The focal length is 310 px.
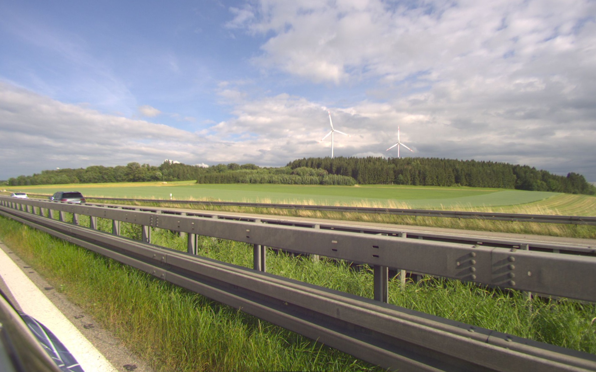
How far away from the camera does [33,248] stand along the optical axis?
22.7 feet

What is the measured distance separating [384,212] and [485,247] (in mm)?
7751

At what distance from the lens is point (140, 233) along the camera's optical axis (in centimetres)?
742

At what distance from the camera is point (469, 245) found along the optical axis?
9.12m

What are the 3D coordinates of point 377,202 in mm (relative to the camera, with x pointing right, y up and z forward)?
(4805, -960, 17661)

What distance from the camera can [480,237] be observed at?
10754mm

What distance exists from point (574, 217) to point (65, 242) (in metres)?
16.2

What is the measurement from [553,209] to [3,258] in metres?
18.1

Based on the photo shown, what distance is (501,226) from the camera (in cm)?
1291

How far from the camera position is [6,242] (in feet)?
29.0

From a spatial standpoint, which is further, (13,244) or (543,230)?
(543,230)

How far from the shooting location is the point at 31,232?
8.70m

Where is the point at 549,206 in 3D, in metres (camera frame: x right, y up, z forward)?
(10.48, -0.85, 12.69)

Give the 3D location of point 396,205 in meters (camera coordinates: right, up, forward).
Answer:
(5.49, -1.05, 16.43)

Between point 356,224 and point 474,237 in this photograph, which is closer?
point 474,237

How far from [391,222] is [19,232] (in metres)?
14.7

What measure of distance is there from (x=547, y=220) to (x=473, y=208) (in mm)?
2584

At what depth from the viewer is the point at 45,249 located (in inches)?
251

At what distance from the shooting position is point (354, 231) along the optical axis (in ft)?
40.8

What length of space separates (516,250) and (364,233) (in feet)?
15.9

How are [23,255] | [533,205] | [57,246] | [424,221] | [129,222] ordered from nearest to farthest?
1. [129,222]
2. [57,246]
3. [23,255]
4. [533,205]
5. [424,221]

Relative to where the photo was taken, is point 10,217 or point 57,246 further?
point 10,217

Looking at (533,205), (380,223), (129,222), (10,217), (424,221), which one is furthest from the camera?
(380,223)
